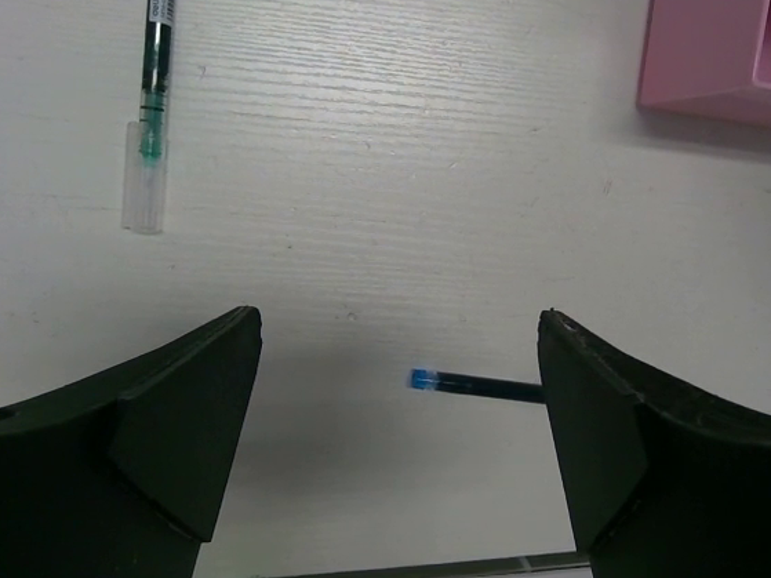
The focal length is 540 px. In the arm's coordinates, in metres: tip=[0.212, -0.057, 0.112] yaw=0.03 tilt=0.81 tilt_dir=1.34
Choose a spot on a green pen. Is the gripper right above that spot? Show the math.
Green pen: at (145, 134)
Spot straight below the gripper: (349, 272)
Gap right in the picture ≈ -0.082 m
Gap up in the picture ≈ 0.059 m
Picture right, in the arm's axes = (cos(yaw), sin(yaw)) = (cos(0.03), sin(0.03)) = (1.000, 0.030)
Picture up, in the arm's axes = (-sin(yaw), cos(yaw)) = (-0.030, 1.000)
Move = gap right · picture right + gap up · picture up = -0.082 · (1.000, 0.030) + 0.059 · (-0.030, 1.000) = (-0.084, 0.057) m
Goal = tip + move = (0.212, -0.057) + (-0.084, 0.057) = (0.128, 0.000) m
Distance to move = √((-0.084)² + 0.057²) = 0.102 m
Lined up (within 0.02 m)? 0.102 ≥ 0.02, so no
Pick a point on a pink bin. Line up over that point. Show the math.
Pink bin: at (759, 37)
Spot straight below the gripper: (349, 272)
Gap right in the picture ≈ 0.146 m
Gap up in the picture ≈ 0.093 m
Picture right, in the arm's axes = (cos(yaw), sin(yaw)) = (cos(0.03), sin(0.03)) = (1.000, 0.030)
Picture up, in the arm's axes = (-sin(yaw), cos(yaw)) = (-0.030, 1.000)
Move = gap right · picture right + gap up · picture up = 0.146 · (1.000, 0.030) + 0.093 · (-0.030, 1.000) = (0.143, 0.097) m
Goal = tip + move = (0.212, -0.057) + (0.143, 0.097) = (0.355, 0.040) m
Distance to move = √(0.143² + 0.097²) = 0.173 m
Lined up to begin with (within 0.02 m)? 0.173 ≥ 0.02, so no
